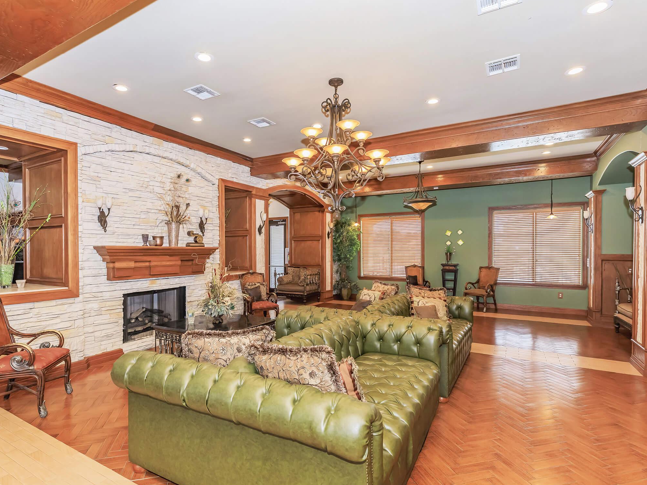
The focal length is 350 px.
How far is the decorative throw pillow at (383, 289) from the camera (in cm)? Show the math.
Opposite edges: (371, 287), (398, 292)
Physical size ≈ 39.6 cm
Apparent size = √((398 - 371)² + (292 - 287)²) = 27 px
Depth = focal length · physical size / apparent size = 350 · 39.6 / 27 = 513.3 cm
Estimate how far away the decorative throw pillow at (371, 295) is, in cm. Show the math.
Opposite edges: (359, 293), (380, 298)
Physical size ≈ 30.9 cm
Apparent size = √((380 - 359)² + (298 - 293)²) = 22 px
Depth = focal length · physical size / apparent size = 350 · 30.9 / 22 = 491.6 cm
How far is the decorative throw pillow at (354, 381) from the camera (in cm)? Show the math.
Opposite edges: (344, 358), (365, 401)
Physical size ≈ 27.7 cm
Apparent size = √((365 - 344)² + (401 - 358)²) = 48 px
Depth = focal length · physical size / apparent size = 350 · 27.7 / 48 = 202.0 cm
